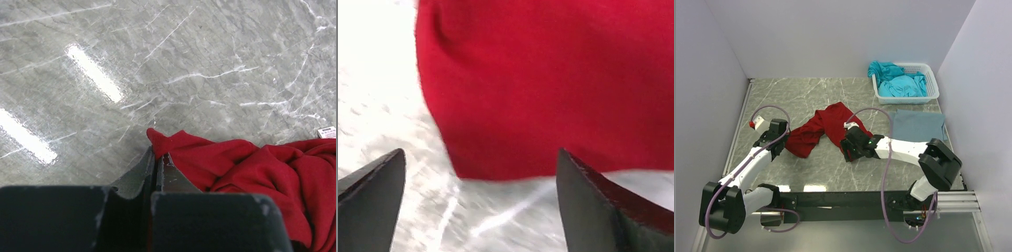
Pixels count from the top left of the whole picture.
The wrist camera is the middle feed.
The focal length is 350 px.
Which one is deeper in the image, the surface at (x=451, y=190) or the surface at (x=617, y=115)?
The surface at (x=451, y=190).
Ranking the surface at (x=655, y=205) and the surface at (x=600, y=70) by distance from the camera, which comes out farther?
The surface at (x=600, y=70).
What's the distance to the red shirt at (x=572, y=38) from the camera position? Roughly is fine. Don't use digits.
Six inches.
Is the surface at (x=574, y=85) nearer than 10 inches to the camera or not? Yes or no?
Yes.
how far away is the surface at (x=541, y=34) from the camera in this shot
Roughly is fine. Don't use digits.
Six inches.
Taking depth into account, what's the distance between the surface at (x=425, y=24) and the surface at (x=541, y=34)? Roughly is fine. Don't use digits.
Two inches.
